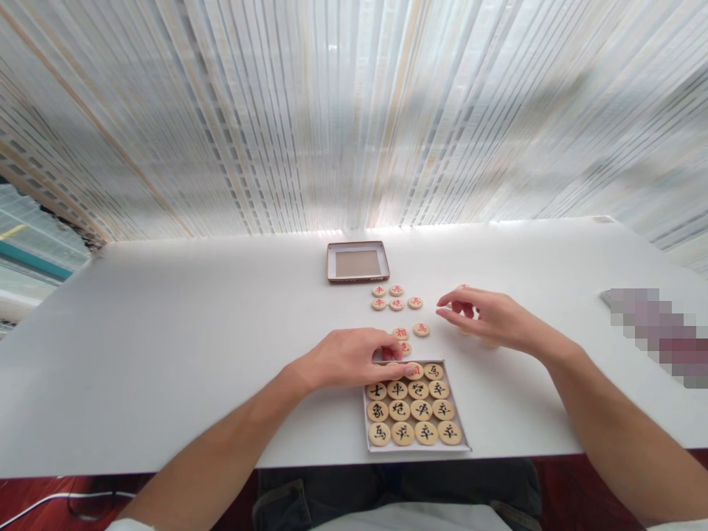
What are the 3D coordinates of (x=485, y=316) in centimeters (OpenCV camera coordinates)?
(16.7, 8.4, 29.2)

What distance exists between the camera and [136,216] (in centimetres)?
51.1

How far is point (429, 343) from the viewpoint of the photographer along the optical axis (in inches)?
13.90

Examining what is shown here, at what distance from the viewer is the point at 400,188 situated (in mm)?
454

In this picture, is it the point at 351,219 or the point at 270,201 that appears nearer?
the point at 270,201

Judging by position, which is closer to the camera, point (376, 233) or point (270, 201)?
point (270, 201)

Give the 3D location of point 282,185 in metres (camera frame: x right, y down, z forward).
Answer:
(-0.134, -0.198, 0.427)

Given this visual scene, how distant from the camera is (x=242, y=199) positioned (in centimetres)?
46.2

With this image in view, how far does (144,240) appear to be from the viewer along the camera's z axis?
57.6 cm

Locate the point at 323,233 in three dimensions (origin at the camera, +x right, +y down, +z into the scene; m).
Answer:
(-0.073, -0.103, 0.550)

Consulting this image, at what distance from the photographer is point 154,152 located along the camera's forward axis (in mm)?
368

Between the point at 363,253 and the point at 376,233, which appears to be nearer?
the point at 363,253

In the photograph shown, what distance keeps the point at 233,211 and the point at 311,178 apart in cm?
21.0

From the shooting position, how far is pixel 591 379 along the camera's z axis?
0.24 metres

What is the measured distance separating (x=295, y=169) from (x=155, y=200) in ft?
1.03

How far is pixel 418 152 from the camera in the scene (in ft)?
1.24

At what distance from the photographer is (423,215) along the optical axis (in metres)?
0.54

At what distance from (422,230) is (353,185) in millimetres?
231

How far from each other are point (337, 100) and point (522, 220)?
52.9cm

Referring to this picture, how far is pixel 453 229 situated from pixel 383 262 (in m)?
0.24

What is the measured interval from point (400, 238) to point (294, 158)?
0.33 meters
